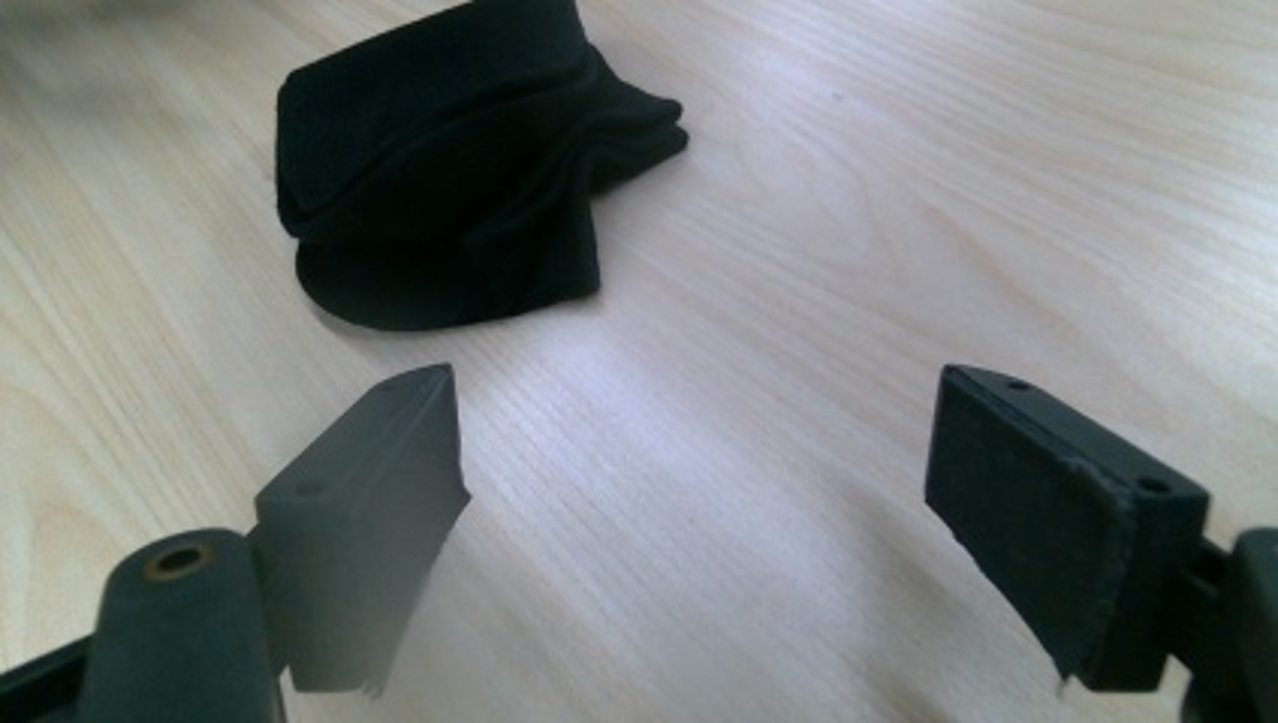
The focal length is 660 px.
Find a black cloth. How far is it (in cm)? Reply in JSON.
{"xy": [459, 128], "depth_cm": 13.0}
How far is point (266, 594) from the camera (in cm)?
6.2
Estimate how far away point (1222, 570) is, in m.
0.06
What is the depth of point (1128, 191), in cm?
15.7
